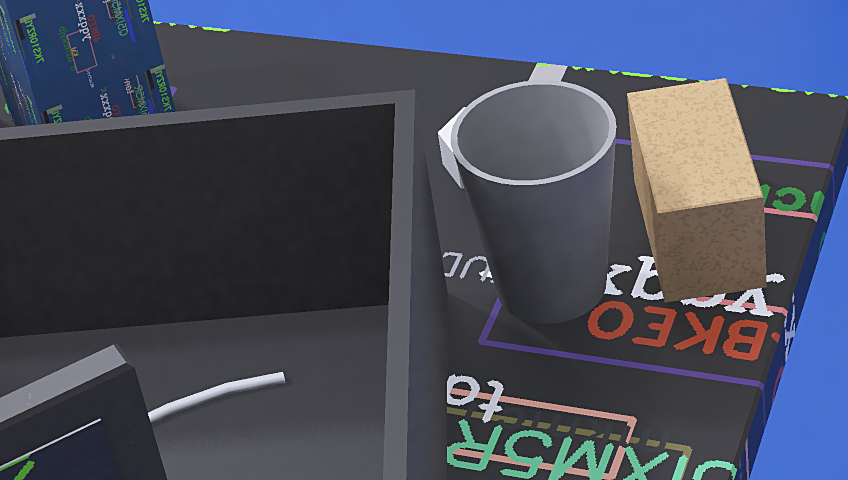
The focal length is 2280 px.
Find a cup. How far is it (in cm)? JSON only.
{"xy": [543, 217], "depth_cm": 98.7}
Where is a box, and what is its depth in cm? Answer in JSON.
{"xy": [697, 190], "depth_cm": 101.1}
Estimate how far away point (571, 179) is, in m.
0.974
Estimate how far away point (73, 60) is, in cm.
109.2
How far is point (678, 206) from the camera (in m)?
1.005
